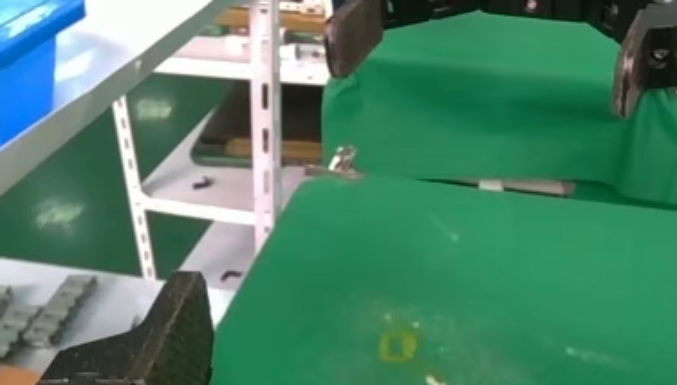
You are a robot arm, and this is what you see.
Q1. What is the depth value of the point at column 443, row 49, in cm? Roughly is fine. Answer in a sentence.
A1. The z-distance from the camera to the point at column 443, row 49 is 135 centimetres.

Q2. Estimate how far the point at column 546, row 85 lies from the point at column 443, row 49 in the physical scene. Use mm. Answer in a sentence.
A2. The distance separating the point at column 443, row 49 and the point at column 546, row 85 is roughly 188 millimetres.

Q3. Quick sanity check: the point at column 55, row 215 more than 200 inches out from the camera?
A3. No.

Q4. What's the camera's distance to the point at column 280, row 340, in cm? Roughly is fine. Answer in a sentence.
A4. The estimated depth of the point at column 280, row 340 from the camera is 67 centimetres.

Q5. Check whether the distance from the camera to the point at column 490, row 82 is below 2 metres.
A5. Yes.

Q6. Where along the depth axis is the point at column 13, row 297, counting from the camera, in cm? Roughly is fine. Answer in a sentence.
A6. From the viewpoint of this photo, the point at column 13, row 297 is 91 centimetres away.

